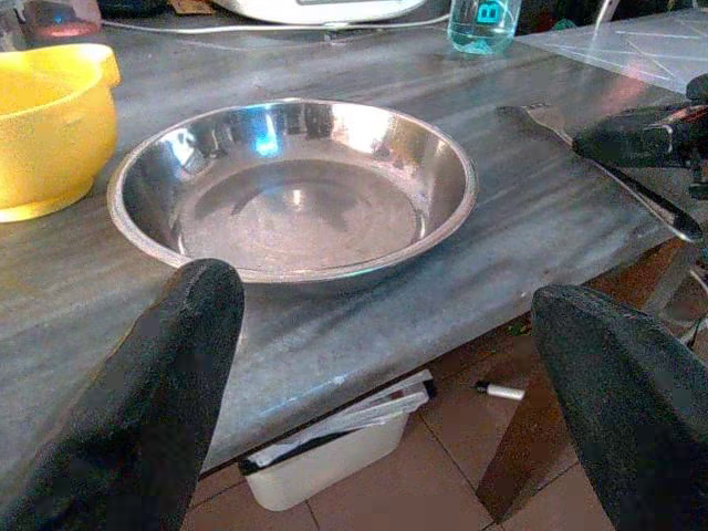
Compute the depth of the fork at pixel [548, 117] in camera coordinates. 0.330 metres.
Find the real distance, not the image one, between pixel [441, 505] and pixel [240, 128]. 0.754 metres.
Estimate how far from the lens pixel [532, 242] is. 0.217 metres.
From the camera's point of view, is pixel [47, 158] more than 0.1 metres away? Yes.
